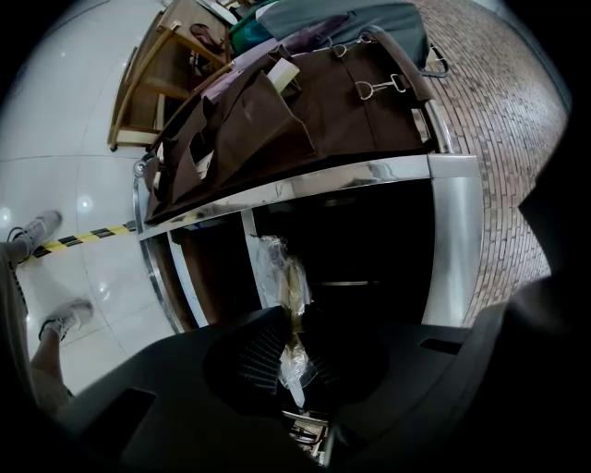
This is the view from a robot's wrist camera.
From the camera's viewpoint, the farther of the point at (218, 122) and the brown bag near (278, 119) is the point at (218, 122).
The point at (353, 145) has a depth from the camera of 5.9 inches.
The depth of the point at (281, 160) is 7.1 inches.
